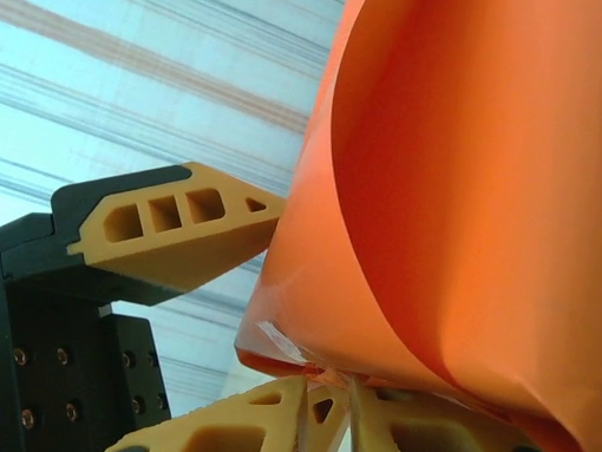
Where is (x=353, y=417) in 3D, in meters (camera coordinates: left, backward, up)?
(-0.009, -0.080, -0.033)

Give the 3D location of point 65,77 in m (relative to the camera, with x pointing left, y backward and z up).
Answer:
(0.318, -0.645, 0.201)

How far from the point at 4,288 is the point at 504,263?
5.13 inches

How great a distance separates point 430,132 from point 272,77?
2.176 ft

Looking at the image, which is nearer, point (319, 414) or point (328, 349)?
point (328, 349)

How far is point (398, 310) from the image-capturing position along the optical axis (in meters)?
0.053

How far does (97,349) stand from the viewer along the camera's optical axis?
152 millimetres

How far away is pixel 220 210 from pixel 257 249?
2.0 centimetres

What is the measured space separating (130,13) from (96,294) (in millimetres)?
607

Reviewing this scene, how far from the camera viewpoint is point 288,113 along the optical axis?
0.693 metres

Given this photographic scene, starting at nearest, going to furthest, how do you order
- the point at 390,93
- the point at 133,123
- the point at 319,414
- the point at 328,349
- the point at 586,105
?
the point at 586,105 → the point at 390,93 → the point at 328,349 → the point at 319,414 → the point at 133,123

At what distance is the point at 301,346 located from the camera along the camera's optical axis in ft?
0.319

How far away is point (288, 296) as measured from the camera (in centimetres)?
9.1

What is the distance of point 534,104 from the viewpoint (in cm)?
4.4

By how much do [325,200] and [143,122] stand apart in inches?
26.06

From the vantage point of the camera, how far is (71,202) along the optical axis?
135mm

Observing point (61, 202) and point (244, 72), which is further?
point (244, 72)

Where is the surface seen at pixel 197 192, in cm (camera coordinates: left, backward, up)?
(3.0, -13.8, 1.0)

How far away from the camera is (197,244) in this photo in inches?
5.36

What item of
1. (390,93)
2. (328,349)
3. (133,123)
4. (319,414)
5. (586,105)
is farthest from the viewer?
(133,123)

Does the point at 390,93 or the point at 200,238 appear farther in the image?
the point at 200,238

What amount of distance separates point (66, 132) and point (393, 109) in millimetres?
690

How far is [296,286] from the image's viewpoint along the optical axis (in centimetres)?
8.4
